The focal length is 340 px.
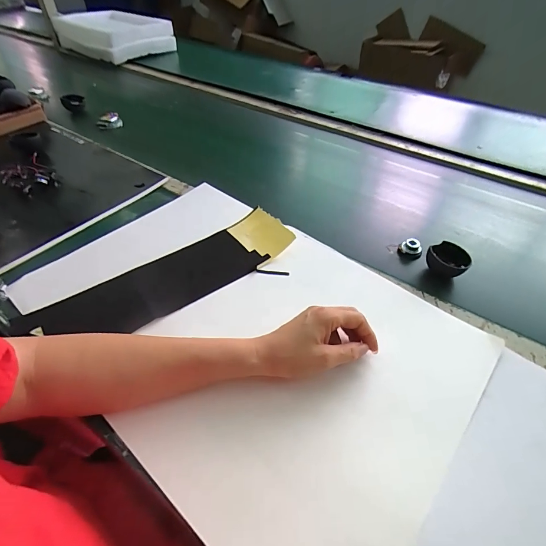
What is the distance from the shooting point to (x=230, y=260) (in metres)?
0.518

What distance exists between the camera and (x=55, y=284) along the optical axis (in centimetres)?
59.0

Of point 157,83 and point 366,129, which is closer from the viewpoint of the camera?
point 366,129

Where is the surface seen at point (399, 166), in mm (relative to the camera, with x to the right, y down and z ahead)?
(285, -240, 756)

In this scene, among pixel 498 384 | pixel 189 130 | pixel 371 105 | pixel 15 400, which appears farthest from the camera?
pixel 371 105

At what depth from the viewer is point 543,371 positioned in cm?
39.6

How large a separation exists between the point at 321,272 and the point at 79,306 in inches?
13.53

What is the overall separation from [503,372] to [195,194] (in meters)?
0.557

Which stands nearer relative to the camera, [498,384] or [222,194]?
[498,384]

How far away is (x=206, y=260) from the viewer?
1.709 ft

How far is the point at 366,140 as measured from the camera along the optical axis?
849mm

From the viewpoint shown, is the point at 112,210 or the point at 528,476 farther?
the point at 112,210

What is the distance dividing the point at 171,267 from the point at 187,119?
58.7 cm

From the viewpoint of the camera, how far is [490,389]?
374 millimetres

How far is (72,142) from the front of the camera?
0.820 meters

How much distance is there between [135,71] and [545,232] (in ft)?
4.811

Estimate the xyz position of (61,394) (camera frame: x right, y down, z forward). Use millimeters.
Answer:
(-204, 117, 323)

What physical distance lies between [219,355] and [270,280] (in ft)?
0.567

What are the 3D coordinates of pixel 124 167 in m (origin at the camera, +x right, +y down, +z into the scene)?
(-0.325, -0.232, 0.736)

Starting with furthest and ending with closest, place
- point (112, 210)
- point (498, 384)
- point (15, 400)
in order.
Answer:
point (112, 210) > point (498, 384) > point (15, 400)

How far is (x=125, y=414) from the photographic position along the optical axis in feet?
1.151

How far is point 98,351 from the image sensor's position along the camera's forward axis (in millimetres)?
344

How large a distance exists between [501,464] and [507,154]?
0.964 metres
